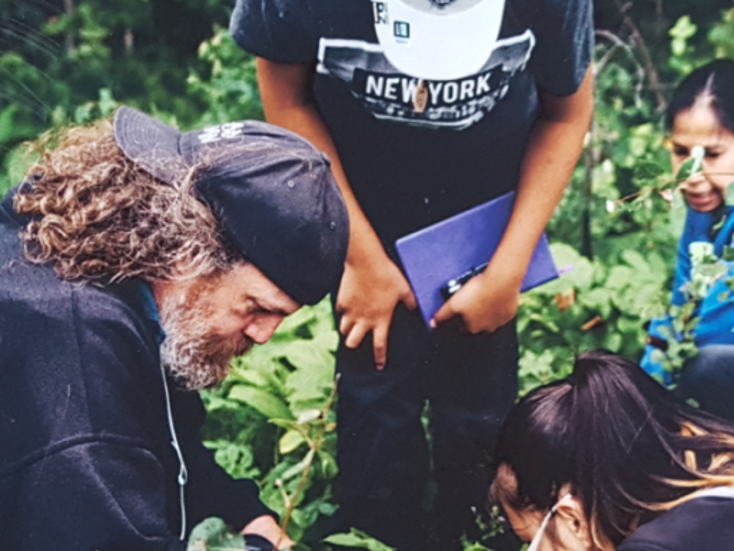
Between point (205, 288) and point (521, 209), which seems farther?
point (521, 209)

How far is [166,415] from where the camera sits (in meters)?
2.11

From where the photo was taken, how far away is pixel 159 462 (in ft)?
6.79

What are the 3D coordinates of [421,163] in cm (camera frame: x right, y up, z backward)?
(12, 24, -238)

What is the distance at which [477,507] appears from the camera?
8.63ft

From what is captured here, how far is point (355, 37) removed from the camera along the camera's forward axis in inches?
88.5

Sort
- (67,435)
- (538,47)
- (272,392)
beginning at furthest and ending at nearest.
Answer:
(272,392)
(538,47)
(67,435)

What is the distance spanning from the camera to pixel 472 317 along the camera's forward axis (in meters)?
2.48

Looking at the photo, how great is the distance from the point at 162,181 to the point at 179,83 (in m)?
0.56

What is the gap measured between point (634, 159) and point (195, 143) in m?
1.11

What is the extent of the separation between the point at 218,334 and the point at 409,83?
65cm

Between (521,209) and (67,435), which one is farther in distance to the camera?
(521,209)

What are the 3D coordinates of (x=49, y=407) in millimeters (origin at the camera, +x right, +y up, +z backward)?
(-535, -224, -1915)

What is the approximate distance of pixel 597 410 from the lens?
2.07 metres

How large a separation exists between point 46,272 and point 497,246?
0.99 meters

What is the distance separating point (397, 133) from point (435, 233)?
24cm

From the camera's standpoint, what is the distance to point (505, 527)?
2562mm

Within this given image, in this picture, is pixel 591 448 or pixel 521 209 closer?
pixel 591 448

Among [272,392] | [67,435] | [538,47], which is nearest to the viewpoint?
[67,435]

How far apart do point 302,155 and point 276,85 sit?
1.15 feet

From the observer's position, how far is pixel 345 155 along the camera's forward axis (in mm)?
2374

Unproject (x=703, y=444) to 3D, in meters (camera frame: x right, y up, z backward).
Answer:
(0.65, -0.33, -2.08)

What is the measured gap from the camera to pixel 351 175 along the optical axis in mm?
2393
